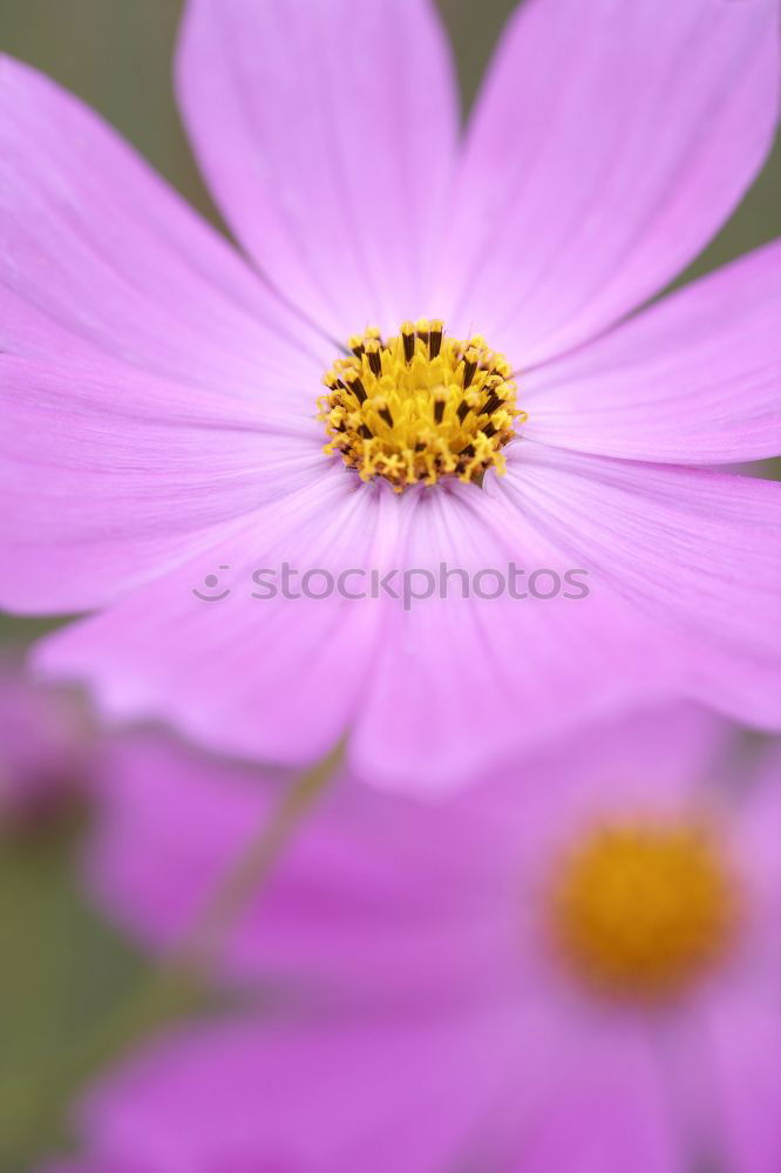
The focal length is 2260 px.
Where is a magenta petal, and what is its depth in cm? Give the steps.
Location: (323, 886)
Opposite edges: (97, 819), (513, 931)
Span in pixels = √((513 − 97)² + (931 − 819)²) = 431 px
Real span ≈ 3.6 cm
Distance = focal length × real span ÷ span in pixels = 2260 × 3.6 ÷ 431 = 18.9 cm
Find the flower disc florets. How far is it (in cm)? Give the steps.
Location: (419, 407)
Opposite edges: (320, 405), (524, 417)
Span in pixels = √((524 − 320)² + (417 − 405)²) = 204 px
Real span ≈ 1.4 cm
Distance = focal length × real span ÷ span in pixels = 2260 × 1.4 ÷ 204 = 15.5 cm
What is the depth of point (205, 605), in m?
0.135
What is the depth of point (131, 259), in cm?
15.3
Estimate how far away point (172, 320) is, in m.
0.155
